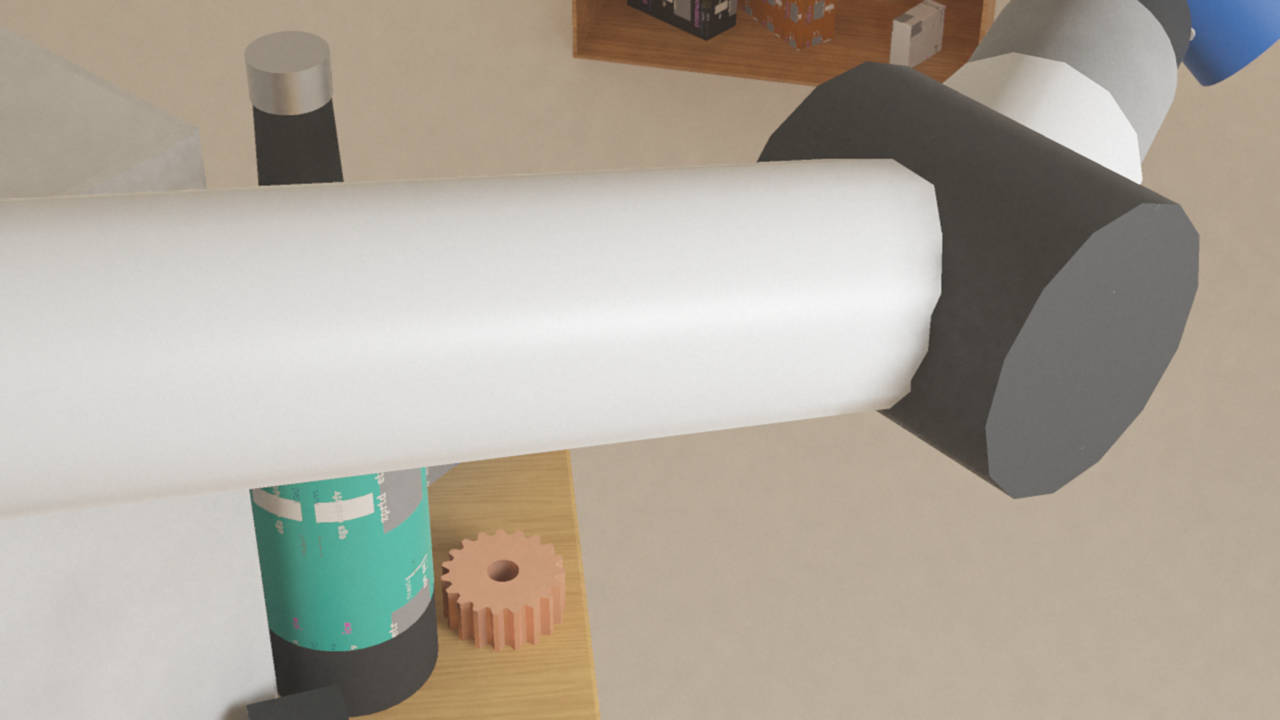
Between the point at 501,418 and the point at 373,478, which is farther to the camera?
the point at 373,478

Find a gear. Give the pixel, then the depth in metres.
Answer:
(503, 590), 0.954 metres

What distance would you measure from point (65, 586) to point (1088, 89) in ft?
1.296

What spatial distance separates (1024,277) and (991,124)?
63 millimetres

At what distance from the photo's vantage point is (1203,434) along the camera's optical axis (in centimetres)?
234.6

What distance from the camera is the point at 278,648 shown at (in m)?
0.913

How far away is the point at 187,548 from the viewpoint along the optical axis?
0.820 metres

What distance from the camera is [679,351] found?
0.545 meters

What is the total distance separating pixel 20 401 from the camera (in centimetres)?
45.7

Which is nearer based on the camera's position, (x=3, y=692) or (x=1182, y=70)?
(x=3, y=692)

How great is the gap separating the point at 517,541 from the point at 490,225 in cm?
47.0

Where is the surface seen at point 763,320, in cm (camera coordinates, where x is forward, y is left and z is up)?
(55.7, -3.2, 1.0)

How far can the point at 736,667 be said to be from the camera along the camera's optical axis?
2069 mm

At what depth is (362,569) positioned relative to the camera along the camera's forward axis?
0.876 metres

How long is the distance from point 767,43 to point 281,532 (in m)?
2.217

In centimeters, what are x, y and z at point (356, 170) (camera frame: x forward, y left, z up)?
(275.1, 35.9, 24.0)

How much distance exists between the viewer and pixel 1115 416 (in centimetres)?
63.4

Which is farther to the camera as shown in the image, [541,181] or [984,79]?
[984,79]
